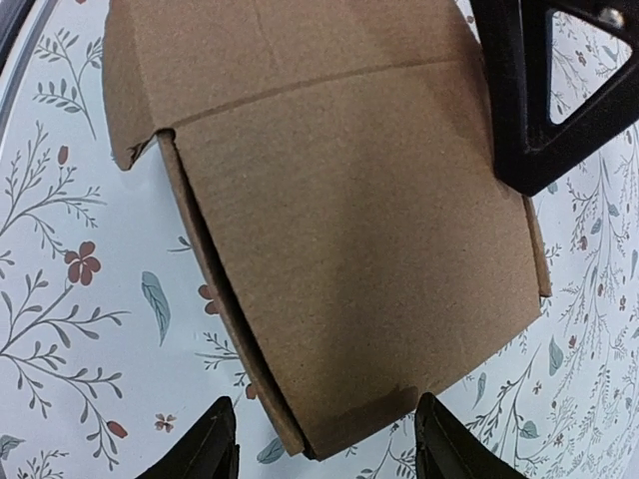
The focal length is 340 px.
(1) Give me the depth of point (466, 238). A rough figure will do. Say it as you would aloud.
Solution: four inches
(2) Tell me how far into the scene point (177, 341) sits, measured from the camera. A rough figure will do. Say it as you would aloud.
Solution: five inches
(3) Tell me how far into the scene point (130, 401) sits, measured from the camera. A rough figure will do. Say it as you would aloud.
Solution: five inches
(4) Taking depth into account, what's the distance between point (177, 341) and point (466, 238)? A rough figure will do. Say it as you would aloud.
Solution: five inches
(5) How far from the camera would you say point (461, 132) is? A rough figure will do. Say it as you would aloud.
Solution: four inches
(6) Next: point (527, 336) or point (356, 316), which is closer to the camera?
Solution: point (356, 316)
(7) Compute the norm of the vector from point (261, 155) to point (356, 316). A rough figure will do. Say it as you would aloud.
Solution: two inches
